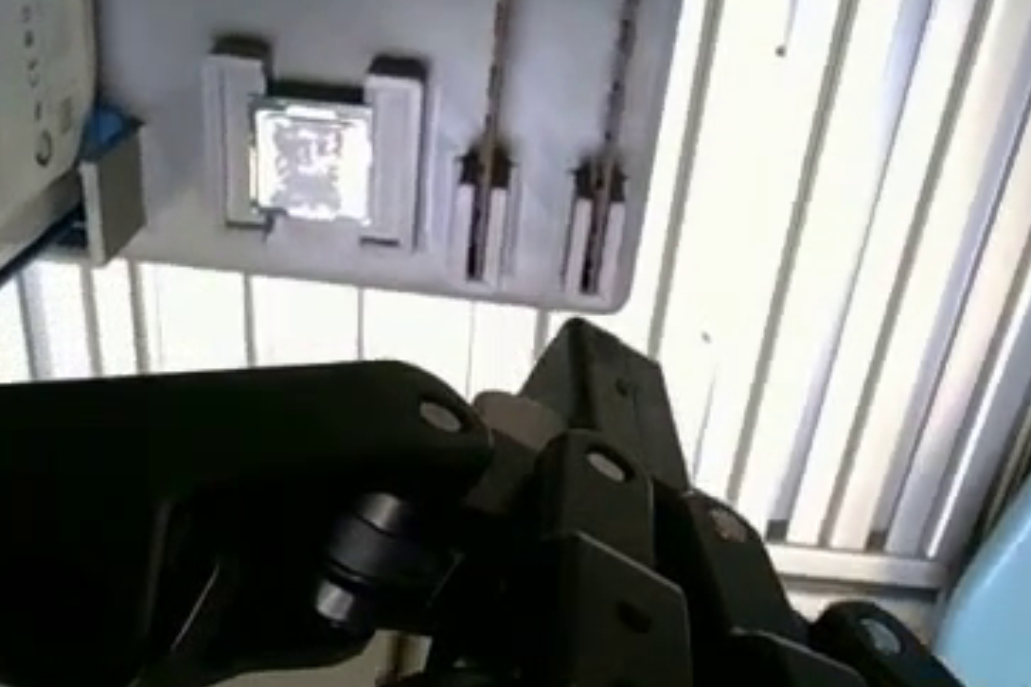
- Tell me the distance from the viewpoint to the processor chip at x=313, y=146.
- About 340 mm from the camera.
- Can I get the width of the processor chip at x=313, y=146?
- Looks like 37 mm.
